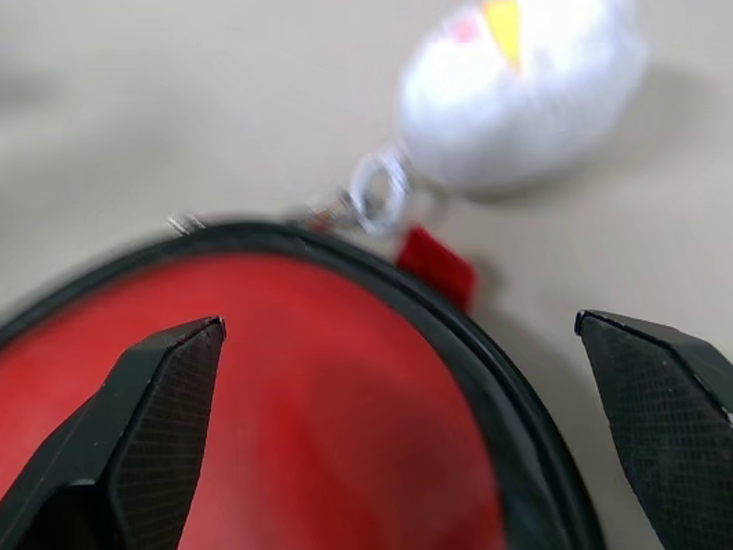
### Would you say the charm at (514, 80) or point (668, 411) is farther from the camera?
charm at (514, 80)

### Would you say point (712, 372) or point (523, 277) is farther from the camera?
point (523, 277)

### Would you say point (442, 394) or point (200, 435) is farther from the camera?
point (442, 394)

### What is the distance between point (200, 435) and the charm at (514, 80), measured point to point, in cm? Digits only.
11.2

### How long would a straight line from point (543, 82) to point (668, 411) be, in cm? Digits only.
9.2

